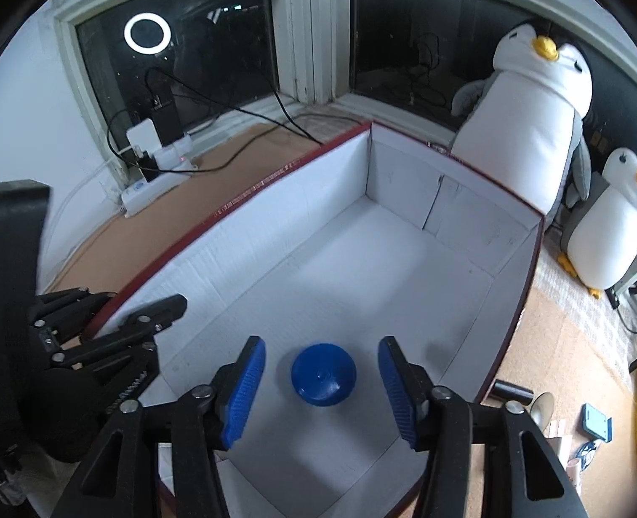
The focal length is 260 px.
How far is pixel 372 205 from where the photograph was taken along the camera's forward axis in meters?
0.300

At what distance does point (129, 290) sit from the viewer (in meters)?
0.132

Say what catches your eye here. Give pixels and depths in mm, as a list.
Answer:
- dark cylinder (510, 390): 158 mm
- round blue disc-shaped case (323, 374): 180 mm
- open cardboard box (403, 251): 261 mm

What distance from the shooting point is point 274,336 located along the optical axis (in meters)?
0.212

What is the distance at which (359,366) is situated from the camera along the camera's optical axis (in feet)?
0.641

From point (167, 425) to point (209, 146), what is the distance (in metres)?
0.455

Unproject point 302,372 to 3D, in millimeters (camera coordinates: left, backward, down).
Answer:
(12, -181, 84)

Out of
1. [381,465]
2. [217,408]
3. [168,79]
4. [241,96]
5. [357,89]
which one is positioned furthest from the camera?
[357,89]

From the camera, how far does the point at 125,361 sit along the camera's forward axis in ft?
0.307

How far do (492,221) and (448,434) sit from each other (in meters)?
0.215

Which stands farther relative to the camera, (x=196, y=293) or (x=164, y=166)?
(x=164, y=166)

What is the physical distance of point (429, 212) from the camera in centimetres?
25.6

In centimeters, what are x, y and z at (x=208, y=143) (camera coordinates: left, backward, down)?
(19.7, -40.8, -21.0)

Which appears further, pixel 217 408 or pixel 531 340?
pixel 531 340

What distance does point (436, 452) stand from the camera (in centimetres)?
4.7

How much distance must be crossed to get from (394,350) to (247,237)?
0.462 feet

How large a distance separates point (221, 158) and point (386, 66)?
0.361 metres

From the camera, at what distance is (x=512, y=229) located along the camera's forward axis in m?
0.190
